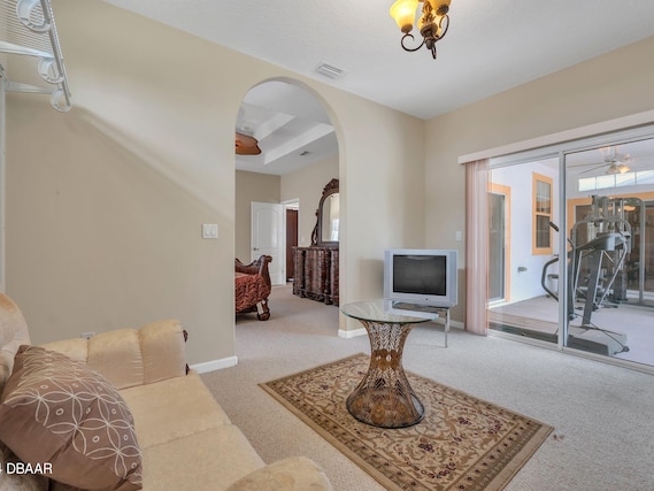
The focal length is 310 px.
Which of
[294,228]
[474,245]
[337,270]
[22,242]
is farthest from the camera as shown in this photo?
[294,228]

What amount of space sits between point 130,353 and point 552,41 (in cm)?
379

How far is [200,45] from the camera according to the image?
8.55ft

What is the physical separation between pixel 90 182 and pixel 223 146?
1.01 meters

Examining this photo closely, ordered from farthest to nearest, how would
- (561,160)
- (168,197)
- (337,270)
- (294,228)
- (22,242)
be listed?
1. (294,228)
2. (337,270)
3. (561,160)
4. (168,197)
5. (22,242)

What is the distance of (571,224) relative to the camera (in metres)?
3.24

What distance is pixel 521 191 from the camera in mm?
4331

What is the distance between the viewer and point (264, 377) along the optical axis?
8.31 ft

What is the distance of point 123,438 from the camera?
2.65 ft

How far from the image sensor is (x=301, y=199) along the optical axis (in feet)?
23.7

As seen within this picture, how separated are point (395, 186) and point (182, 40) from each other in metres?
2.71

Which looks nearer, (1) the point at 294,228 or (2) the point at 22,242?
(2) the point at 22,242

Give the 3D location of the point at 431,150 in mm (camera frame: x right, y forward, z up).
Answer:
(1440, 4286, 1314)

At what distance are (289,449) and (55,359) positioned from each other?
1.21m

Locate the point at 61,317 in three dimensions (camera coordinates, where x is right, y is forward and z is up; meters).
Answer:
(-1.80, 2.12, -0.49)

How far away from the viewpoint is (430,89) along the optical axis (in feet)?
11.4

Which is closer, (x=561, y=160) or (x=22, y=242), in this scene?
(x=22, y=242)

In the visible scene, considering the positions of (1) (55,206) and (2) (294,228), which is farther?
(2) (294,228)

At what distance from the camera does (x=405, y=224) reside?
13.6 ft

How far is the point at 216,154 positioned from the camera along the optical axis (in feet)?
8.77

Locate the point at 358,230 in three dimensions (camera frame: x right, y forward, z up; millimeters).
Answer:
(366, 3669, 177)

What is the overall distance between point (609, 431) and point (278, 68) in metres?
3.70

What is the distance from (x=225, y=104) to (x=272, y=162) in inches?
159
